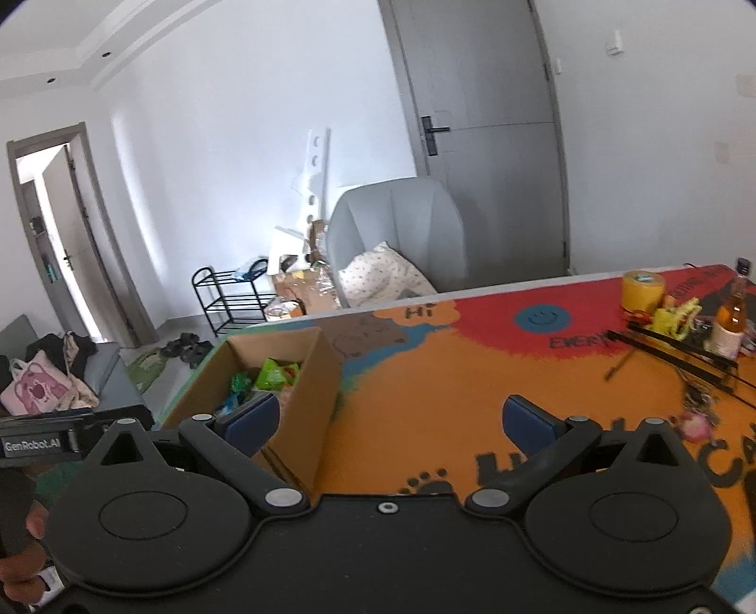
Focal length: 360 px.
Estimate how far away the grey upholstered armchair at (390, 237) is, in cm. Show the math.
Actual size ≈ 46.2 cm
Edge pixels: (326, 242), (463, 232)
Size in the image = sqrt((463 - 326)^2 + (242 - 232)^2) = 137 px
Depth = focal length * actual size / size in the image = 360 * 46.2 / 137 = 121.4 cm
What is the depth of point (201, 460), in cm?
6.9
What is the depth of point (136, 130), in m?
1.946
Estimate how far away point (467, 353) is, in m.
0.512
